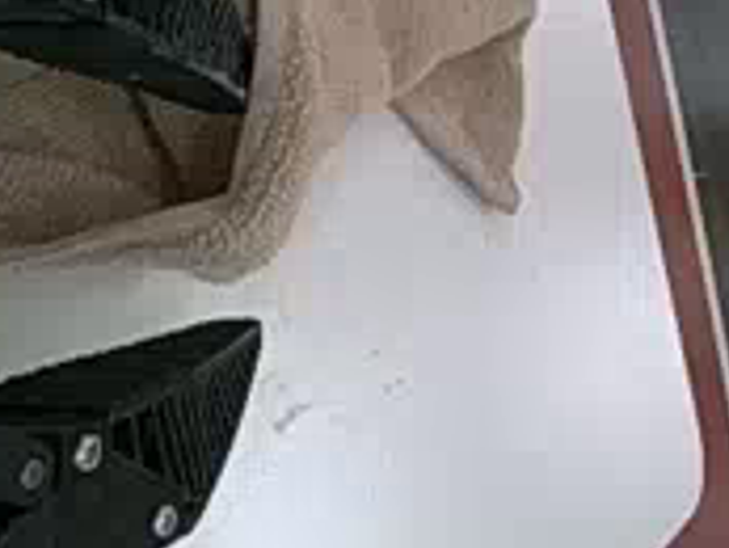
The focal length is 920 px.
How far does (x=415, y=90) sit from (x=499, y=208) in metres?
0.068

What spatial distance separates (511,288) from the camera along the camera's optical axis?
39.7 cm

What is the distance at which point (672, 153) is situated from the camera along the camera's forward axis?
288.9cm

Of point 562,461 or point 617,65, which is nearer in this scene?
point 562,461

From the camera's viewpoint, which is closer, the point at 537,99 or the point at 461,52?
the point at 461,52

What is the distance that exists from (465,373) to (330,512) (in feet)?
0.287

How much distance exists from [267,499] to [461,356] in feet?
0.355

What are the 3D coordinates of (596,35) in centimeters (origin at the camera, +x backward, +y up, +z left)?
(-50.5, 13.7, -13.2)

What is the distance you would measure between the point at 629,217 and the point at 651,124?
2.455 m

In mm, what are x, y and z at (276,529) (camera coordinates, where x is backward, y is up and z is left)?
(-283, -73, 23)

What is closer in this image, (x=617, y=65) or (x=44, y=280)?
(x=44, y=280)

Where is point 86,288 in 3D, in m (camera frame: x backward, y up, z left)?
(-0.272, -0.003, 0.073)

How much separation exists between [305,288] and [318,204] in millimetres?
29

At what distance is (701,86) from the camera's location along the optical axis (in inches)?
129.22

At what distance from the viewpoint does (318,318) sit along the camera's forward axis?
1.009ft

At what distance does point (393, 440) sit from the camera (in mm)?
326

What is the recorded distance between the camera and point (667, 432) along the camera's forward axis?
1.629 ft

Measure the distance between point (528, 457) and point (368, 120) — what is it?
0.156m

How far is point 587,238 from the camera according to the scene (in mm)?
458

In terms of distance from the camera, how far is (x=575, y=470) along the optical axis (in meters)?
0.412

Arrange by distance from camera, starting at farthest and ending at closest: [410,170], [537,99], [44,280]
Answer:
[537,99]
[410,170]
[44,280]

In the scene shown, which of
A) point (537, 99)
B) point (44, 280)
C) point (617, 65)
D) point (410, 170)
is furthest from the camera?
point (617, 65)

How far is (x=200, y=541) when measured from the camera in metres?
0.263
